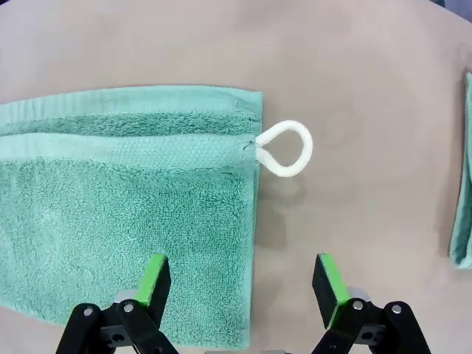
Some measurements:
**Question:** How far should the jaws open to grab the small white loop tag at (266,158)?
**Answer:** Approx. 3.5 centimetres

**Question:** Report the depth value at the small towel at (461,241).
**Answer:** Approx. 16.4 centimetres

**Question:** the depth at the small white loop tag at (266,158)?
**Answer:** Approx. 16.1 centimetres

